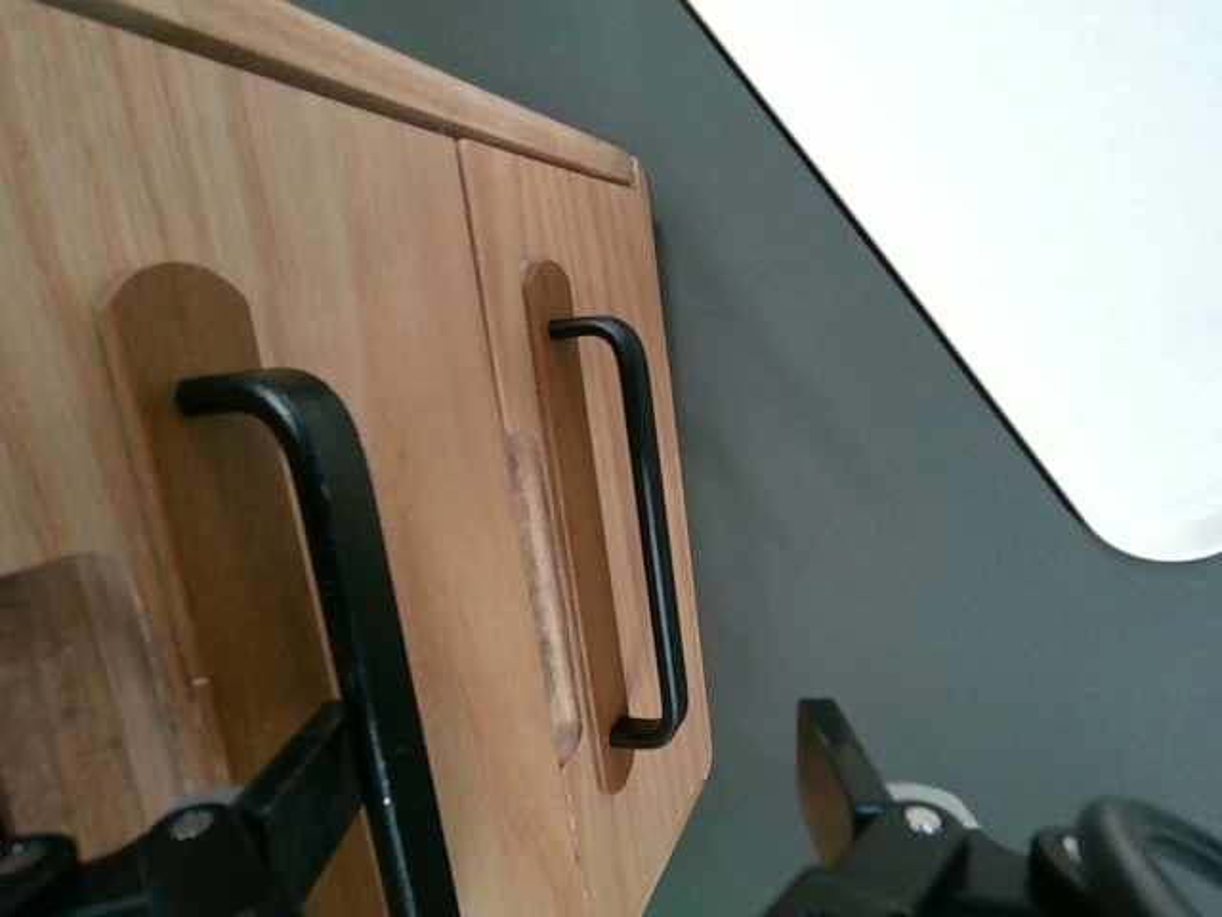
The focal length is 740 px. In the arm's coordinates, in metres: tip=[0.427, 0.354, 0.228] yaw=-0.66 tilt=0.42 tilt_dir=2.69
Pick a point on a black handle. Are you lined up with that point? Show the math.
Black handle: pixel (631, 734)
Going straight down, the gripper lands at: (797, 464)
Offset right in the image ≈ -0.038 m
Offset up in the image ≈ -0.084 m
Image right, in the arm's axes = (cos(yaw), sin(yaw)) = (cos(-0.66), sin(-0.66)) = (0.790, -0.613)
Image up, in the arm's axes = (-sin(yaw), cos(yaw)) = (0.613, 0.790)
Move = offset right · image right + offset up · image up = -0.038 · (0.790, -0.613) + (-0.084) · (0.613, 0.790) = (-0.082, -0.043) m
Goal = tip + move = (0.427, 0.354) + (-0.082, -0.043) = (0.345, 0.311) m
Length of the move = √((-0.082)² + (-0.043)²) = 0.093 m
Lined up (within 0.02 m)? 0.093 ≥ 0.02, so no
